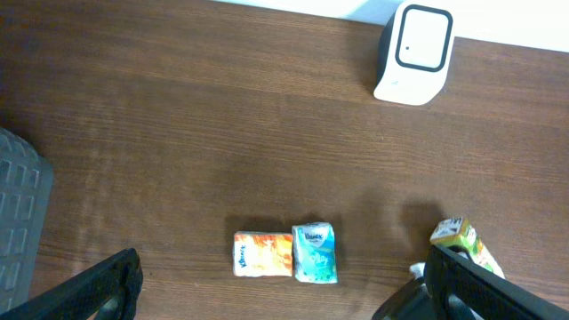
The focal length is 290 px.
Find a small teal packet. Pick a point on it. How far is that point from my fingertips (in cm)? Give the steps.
Where the fingertips would meet: at (283, 263), depth ~ 9.5 cm
Small teal packet: at (313, 235), depth ~ 37.2 cm
Forward = object depth - fingertip depth = 37.2 - 9.5 = 27.7 cm
Right of the fingertips ~ 3.6 cm
Down from the fingertips ~ 6.2 cm
Straight-line distance = sqrt(forward**2 + right**2 + down**2) = sqrt(27.7**2 + 3.6**2 + 6.2**2) = 28.6 cm
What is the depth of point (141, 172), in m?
0.40
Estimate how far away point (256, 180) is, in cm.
41.3
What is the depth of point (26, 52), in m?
0.42
